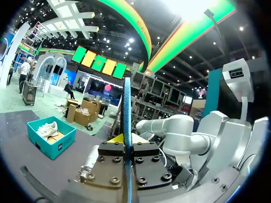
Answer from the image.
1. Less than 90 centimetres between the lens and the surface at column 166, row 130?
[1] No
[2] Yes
[2]
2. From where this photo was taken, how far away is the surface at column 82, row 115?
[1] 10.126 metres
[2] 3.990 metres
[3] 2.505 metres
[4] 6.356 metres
[3]
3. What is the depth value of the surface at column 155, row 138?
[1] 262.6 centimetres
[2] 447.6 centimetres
[1]
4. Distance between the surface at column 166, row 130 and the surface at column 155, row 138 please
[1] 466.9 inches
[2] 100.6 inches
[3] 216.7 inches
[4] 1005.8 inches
[2]
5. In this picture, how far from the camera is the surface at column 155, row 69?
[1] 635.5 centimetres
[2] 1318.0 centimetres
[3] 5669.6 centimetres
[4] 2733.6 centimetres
[1]
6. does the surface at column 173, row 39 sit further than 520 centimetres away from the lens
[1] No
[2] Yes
[1]
